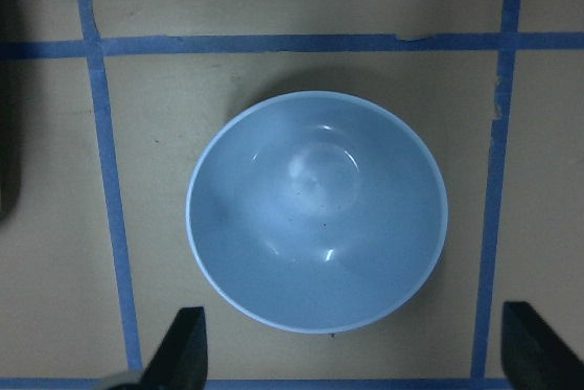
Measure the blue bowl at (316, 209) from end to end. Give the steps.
Real size ≈ 13.4 cm
Edge pixels: (186, 212), (446, 212)
Size in the image = 446 - 186 = 260 px
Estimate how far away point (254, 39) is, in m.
0.279
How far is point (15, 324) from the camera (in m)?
0.333
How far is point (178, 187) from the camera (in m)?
0.306
